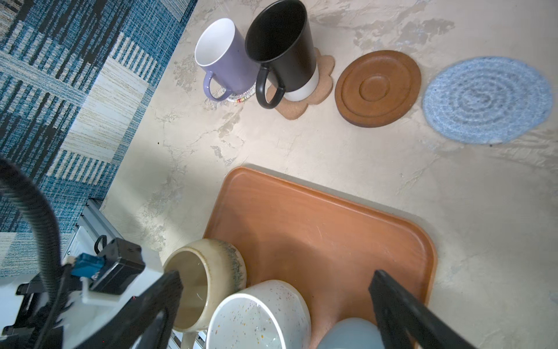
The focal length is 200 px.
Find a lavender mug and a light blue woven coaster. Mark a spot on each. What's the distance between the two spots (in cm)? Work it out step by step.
Lavender mug: pixel (237, 67), depth ~ 34.0 cm
Light blue woven coaster: pixel (487, 99), depth ~ 22.3 cm
Offset in the image plane ~ 32.0 cm
Depth offset = 34.0 - 22.3 = 11.7 cm
Distance = sqrt(offset in the image plane**2 + depth offset**2) = sqrt(32.0**2 + 11.7**2) = 34.1 cm
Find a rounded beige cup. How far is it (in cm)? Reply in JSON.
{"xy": [208, 262], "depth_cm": 23.2}
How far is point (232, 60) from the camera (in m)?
0.326
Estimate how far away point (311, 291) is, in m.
0.255
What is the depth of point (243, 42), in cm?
33.6
